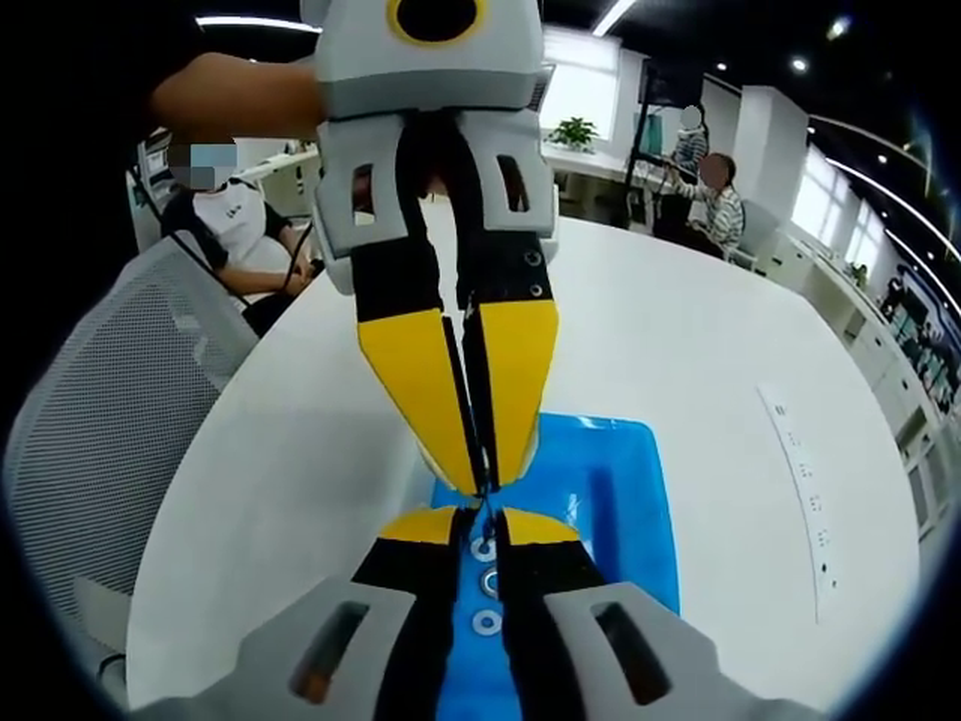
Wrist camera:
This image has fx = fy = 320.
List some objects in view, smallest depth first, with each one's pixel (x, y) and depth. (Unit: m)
1. metal washer: [488, 622], 0.131 m
2. metal washer: [484, 550], 0.161 m
3. blue plastic tray: [602, 478], 0.196 m
4. green potted plant: [577, 134], 2.230 m

